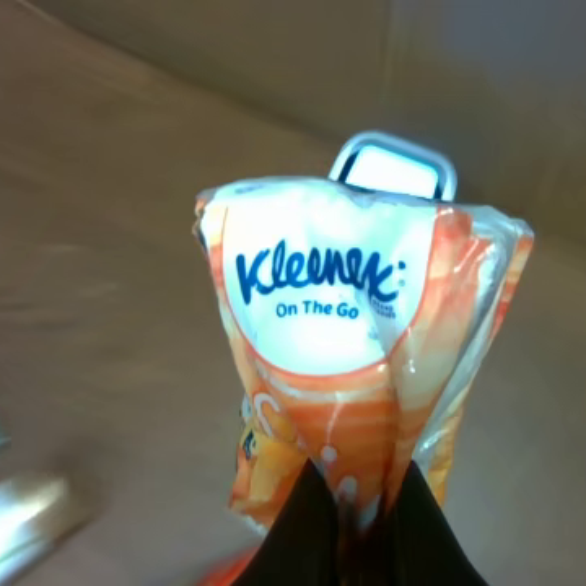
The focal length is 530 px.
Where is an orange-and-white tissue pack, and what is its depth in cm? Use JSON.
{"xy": [367, 277], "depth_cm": 7.7}
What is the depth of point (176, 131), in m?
0.48
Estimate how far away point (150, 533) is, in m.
0.34
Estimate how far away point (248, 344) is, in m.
0.08
